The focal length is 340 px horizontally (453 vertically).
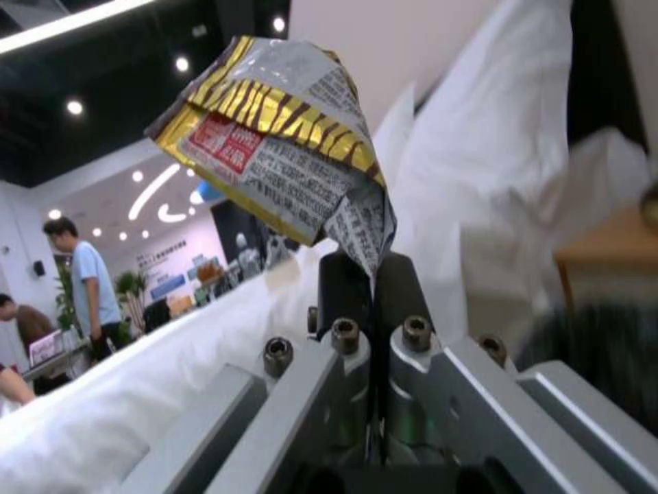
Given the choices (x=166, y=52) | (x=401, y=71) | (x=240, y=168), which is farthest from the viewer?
(x=166, y=52)

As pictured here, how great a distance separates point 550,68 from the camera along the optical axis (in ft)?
2.31

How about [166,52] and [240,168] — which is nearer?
[240,168]

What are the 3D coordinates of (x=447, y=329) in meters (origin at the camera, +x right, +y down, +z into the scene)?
(0.158, 0.084, 0.447)

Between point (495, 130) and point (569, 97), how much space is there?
18.5 centimetres

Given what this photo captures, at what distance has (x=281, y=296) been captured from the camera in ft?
1.83

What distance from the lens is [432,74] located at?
1.29m

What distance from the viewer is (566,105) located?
0.69 m

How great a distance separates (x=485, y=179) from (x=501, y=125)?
9.2cm

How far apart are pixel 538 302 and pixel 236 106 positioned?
50.9 centimetres

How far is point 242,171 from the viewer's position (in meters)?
0.12

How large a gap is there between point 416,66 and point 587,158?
81.1 cm

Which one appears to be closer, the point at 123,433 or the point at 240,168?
the point at 240,168

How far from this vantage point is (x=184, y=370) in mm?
499

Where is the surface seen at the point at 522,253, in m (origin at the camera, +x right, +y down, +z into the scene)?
(0.290, 0.008, 0.500)

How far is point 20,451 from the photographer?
44.8 centimetres

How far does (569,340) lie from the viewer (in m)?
0.54

